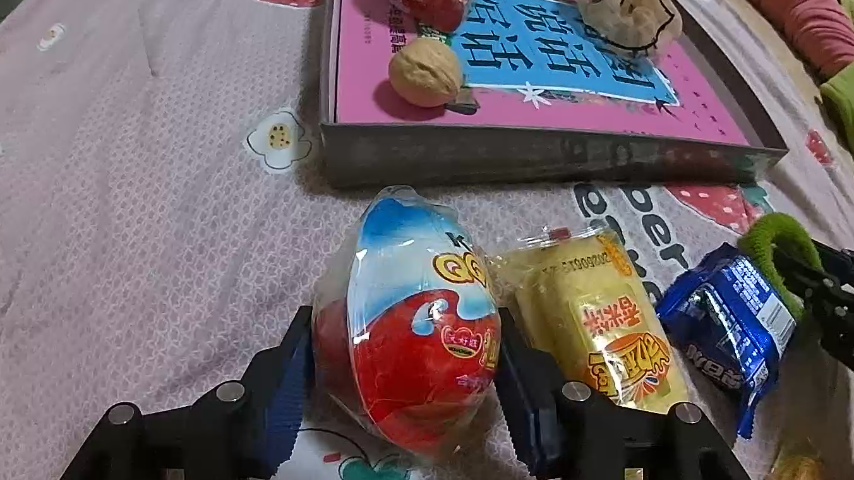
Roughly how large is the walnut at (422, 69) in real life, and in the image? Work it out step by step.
Physical span ≈ 3.3 cm
Opposite edges: (404, 46), (449, 103)
Span in pixels = √((449 − 404)² + (103 − 46)²) = 73 px
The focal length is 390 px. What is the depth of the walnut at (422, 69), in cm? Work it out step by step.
Depth = focal length × physical span ÷ span in pixels = 390 × 3.3 ÷ 73 = 17.6 cm
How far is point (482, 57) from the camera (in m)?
0.211
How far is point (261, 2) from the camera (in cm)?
22.3
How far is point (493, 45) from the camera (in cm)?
21.9
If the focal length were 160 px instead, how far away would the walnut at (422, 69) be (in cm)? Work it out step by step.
Depth = focal length × physical span ÷ span in pixels = 160 × 3.3 ÷ 73 = 7.2 cm
